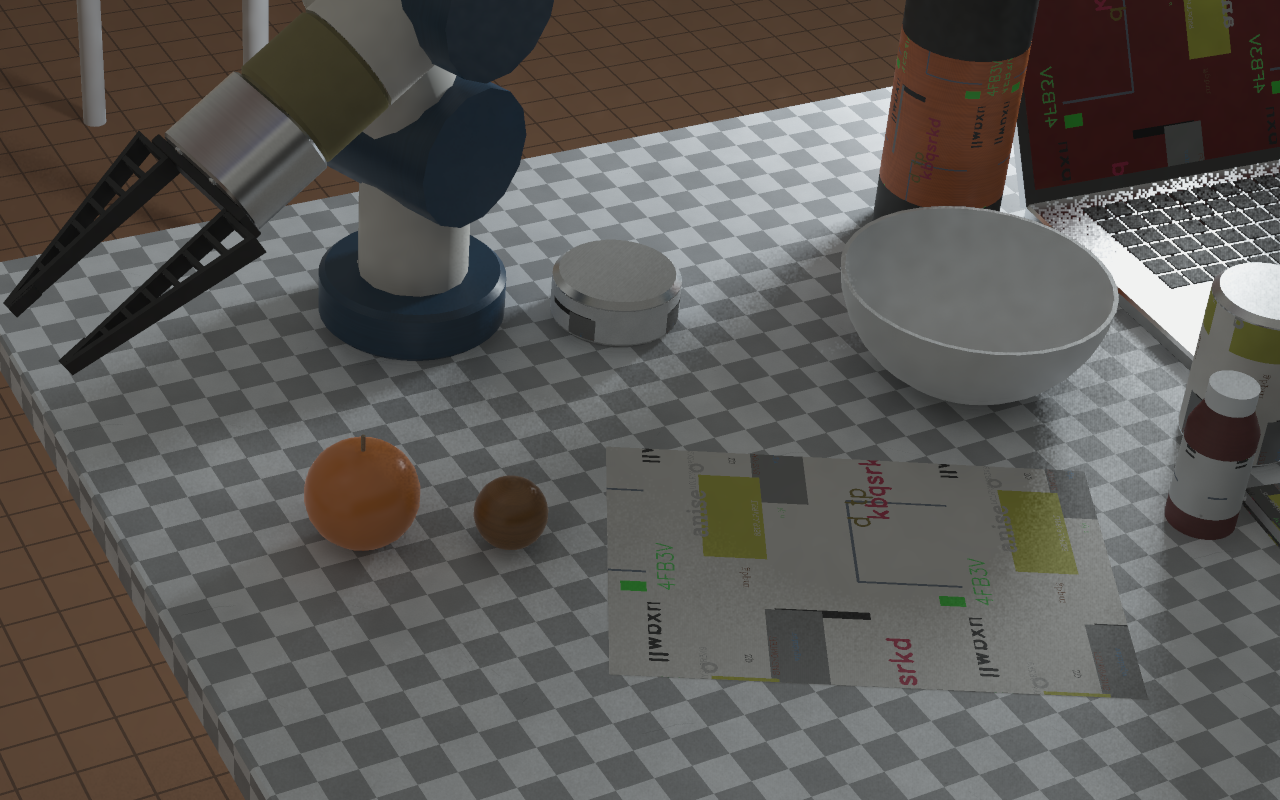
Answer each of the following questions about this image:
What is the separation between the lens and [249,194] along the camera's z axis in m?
1.344

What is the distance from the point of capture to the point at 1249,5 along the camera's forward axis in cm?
183.3

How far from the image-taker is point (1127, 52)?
5.881 feet

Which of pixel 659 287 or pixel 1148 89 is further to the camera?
pixel 1148 89

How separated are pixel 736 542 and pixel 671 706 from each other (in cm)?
15.1

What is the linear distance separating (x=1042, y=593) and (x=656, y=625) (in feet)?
0.753

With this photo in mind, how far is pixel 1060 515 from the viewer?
1485 millimetres

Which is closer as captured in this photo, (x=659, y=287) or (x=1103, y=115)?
(x=659, y=287)

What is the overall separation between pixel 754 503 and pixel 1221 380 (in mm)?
283

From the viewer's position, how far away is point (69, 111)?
308.8 centimetres

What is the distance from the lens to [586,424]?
5.000 ft

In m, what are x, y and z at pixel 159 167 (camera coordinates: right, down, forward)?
(-0.269, -0.130, 1.380)

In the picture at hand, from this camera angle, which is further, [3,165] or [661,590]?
[3,165]

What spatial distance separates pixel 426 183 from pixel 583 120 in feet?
5.606

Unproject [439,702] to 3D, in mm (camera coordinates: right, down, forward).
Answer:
(-106, 160, 1305)

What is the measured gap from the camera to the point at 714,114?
321.6 centimetres

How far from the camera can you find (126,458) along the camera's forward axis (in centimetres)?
145.9
